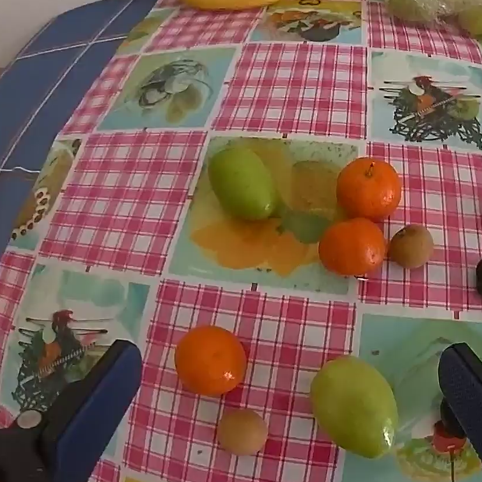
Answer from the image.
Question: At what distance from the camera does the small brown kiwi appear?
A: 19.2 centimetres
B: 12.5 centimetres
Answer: A

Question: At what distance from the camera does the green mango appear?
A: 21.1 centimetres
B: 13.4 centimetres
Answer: A

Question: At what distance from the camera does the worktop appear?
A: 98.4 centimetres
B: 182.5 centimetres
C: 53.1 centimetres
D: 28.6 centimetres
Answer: D

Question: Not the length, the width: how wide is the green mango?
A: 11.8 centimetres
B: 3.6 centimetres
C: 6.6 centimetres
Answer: B

